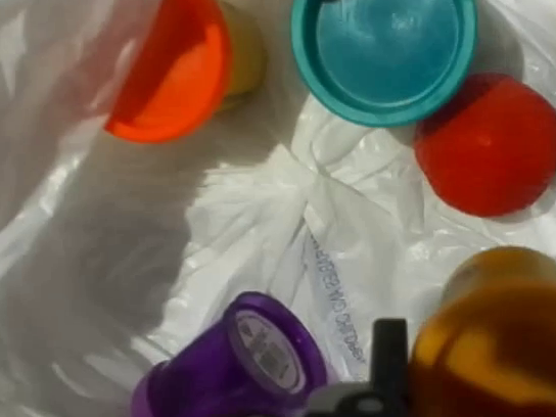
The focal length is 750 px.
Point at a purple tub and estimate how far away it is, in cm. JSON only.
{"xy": [221, 370], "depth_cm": 25.4}
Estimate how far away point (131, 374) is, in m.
0.285
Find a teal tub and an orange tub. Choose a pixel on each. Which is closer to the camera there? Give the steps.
Teal tub: pixel (384, 22), depth ~ 20.3 cm
Orange tub: pixel (529, 391), depth ~ 14.6 cm
Compare the depths: 14.6 < 20.3
Closer: orange tub
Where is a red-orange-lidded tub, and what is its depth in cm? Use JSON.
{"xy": [171, 65], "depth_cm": 21.3}
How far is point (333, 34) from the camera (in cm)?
20.6
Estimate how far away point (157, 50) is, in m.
0.213
